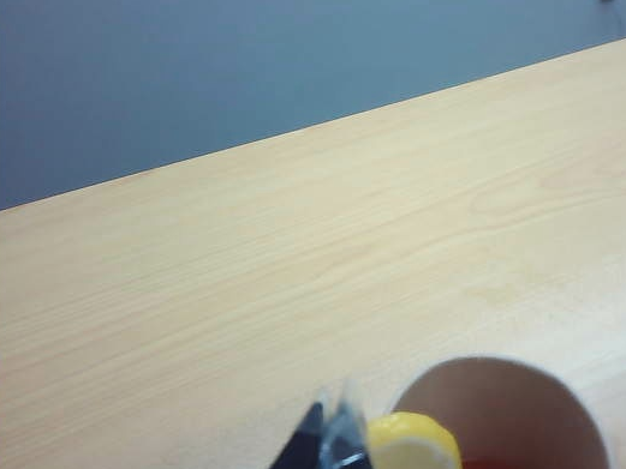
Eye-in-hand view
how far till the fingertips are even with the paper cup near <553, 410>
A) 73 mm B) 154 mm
A) 73 mm
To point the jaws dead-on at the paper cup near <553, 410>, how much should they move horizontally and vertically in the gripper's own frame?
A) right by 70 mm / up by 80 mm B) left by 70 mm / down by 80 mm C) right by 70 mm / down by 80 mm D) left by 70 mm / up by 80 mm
C) right by 70 mm / down by 80 mm
